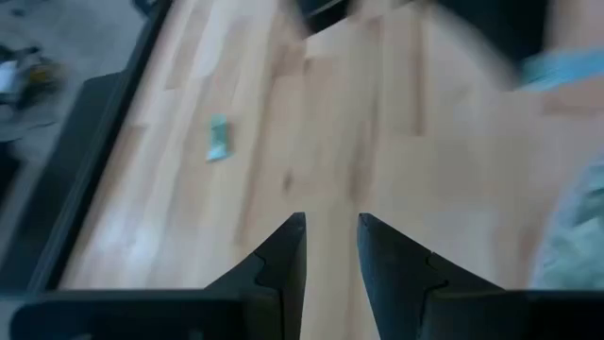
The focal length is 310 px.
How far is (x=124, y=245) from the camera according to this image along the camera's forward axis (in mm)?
346

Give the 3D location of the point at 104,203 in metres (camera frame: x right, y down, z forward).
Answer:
(-0.254, 0.039, 0.385)

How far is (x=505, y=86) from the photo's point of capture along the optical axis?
26.1 centimetres

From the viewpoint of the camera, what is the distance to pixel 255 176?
0.317m

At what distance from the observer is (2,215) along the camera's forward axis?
74.25 inches

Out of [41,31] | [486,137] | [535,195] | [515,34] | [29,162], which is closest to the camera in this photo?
[515,34]

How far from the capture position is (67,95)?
2.200 metres

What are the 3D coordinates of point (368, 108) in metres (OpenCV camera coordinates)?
(0.063, -0.064, 0.301)

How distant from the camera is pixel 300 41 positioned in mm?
371

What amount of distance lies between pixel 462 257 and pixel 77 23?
11.282 feet

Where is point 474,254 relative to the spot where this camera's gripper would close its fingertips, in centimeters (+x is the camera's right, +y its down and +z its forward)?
(11.3, 4.0, 11.2)

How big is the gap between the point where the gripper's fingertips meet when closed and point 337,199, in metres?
0.167

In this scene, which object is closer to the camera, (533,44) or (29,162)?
(533,44)

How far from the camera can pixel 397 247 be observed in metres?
0.077

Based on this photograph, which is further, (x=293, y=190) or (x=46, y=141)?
(x=46, y=141)

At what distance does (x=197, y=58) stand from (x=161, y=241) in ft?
0.851

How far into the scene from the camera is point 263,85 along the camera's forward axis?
1.196 ft

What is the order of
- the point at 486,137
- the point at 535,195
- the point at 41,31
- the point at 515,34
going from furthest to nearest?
the point at 41,31 > the point at 486,137 > the point at 535,195 > the point at 515,34

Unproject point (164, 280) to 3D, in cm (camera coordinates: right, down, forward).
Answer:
(-14.2, 10.8, 30.7)

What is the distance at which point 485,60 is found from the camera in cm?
27.6

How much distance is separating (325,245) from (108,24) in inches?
116.74

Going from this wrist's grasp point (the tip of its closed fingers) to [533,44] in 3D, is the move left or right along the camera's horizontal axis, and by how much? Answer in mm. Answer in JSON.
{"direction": "right", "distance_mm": 97}

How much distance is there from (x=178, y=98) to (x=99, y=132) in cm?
12.7

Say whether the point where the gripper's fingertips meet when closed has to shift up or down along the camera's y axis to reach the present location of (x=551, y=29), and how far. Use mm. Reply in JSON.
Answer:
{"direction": "up", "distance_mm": 86}

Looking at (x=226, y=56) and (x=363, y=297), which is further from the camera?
(x=226, y=56)

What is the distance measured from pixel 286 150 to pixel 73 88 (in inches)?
102.49

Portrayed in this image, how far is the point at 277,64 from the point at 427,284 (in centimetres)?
35.0
